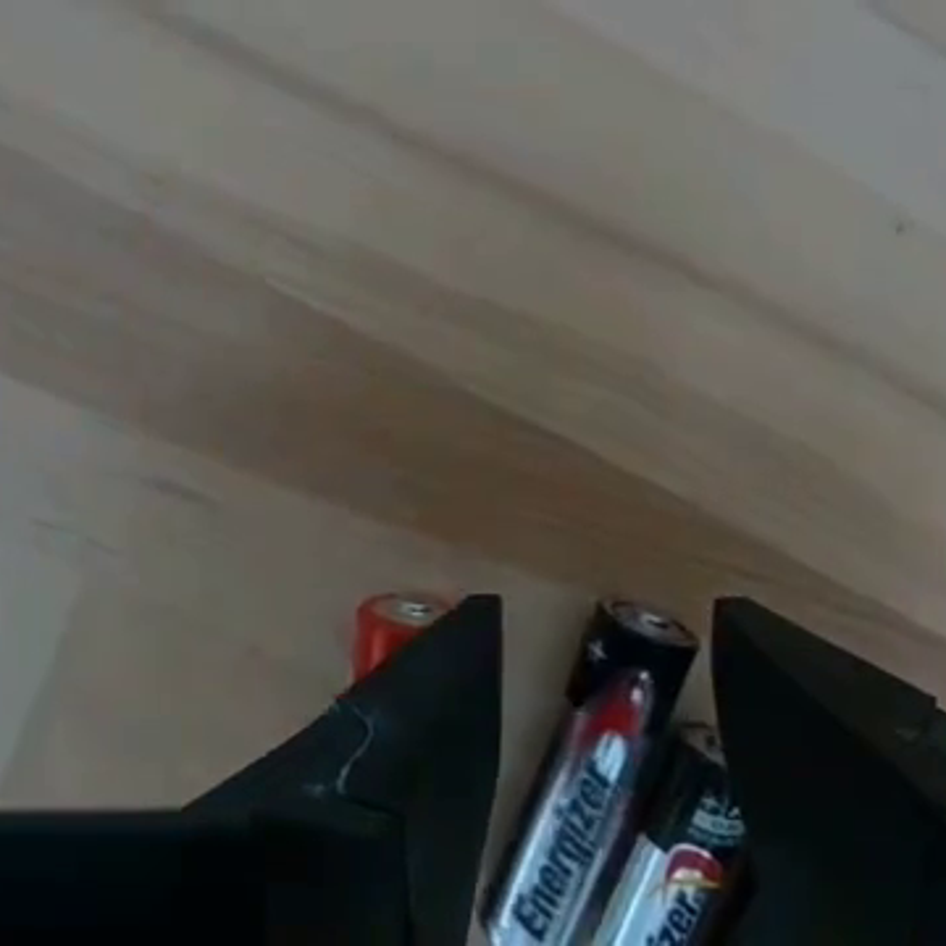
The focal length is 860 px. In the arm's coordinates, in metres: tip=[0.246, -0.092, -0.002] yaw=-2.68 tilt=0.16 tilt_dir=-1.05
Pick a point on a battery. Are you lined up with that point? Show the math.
Battery: at (637, 653)
Going straight down, the gripper lands at: (601, 610)
Gap right in the picture ≈ 0.004 m
Gap up in the picture ≈ -0.004 m
Picture right, in the arm's axes = (cos(yaw), sin(yaw)) = (cos(-2.68), sin(-2.68)) = (-0.895, -0.445)
Picture up, in the arm's axes = (-sin(yaw), cos(yaw)) = (0.445, -0.895)
Move = gap right × picture right + gap up × picture up = 0.004 × (-0.895, -0.445) + (-0.004) × (0.445, -0.895) = (-0.005, 0.002) m
New position = tip + move = (0.246, -0.092) + (-0.005, 0.002) = (0.241, -0.090) m
Length of the move = √((-0.005)² + 0.002²) = 0.005 m
Lined up (within 0.02 m)? 0.005 < 0.02, so yes
